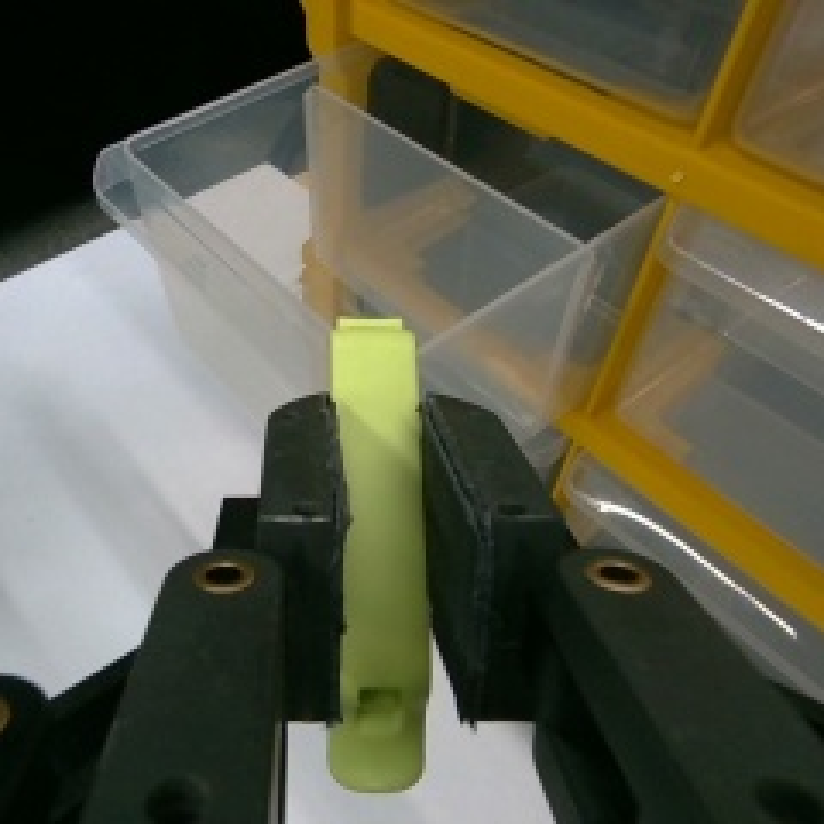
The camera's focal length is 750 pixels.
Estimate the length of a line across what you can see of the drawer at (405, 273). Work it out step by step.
Actual size ≈ 15.3 cm
Opposite edges: (117, 144), (596, 359)
Size in pixels = √((596 − 117)² + (359 − 144)²) = 525 px
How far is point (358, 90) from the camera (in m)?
0.26
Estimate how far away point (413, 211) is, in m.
0.24
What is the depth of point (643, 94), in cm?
18.1
